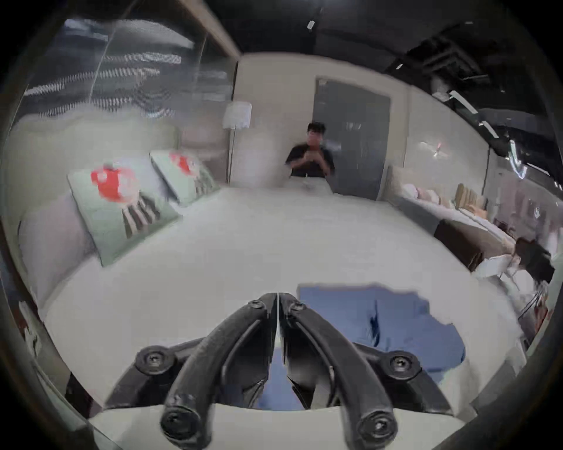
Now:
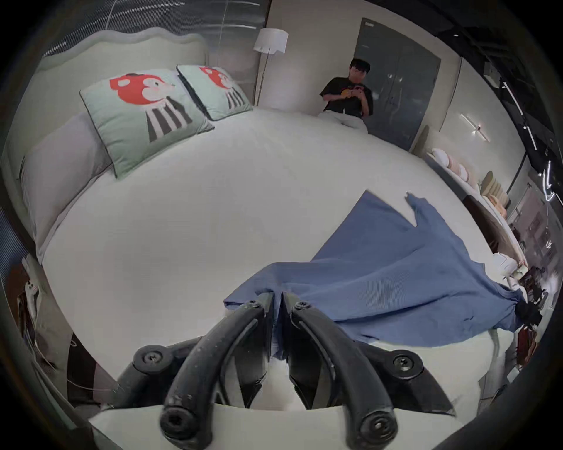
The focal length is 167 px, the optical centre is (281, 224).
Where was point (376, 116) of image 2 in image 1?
[340, 171]
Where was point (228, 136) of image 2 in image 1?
[193, 228]
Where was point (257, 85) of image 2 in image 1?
[229, 156]
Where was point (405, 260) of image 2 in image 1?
hidden
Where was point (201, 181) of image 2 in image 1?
[168, 280]
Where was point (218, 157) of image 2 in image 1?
[182, 255]
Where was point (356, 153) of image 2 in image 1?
[310, 226]
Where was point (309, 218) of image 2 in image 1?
hidden
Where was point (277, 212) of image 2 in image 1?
[224, 309]
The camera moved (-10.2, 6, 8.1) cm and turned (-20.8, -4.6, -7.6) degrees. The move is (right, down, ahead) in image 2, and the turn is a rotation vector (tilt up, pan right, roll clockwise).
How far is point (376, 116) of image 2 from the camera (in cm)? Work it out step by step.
Same point in image 1: (340, 171)
Lens distortion: too large to triangulate
Estimated depth: about 206.5 cm
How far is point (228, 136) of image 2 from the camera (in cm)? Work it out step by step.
Same point in image 1: (193, 228)
Lens distortion: too large to triangulate
Estimated depth: about 51.1 cm
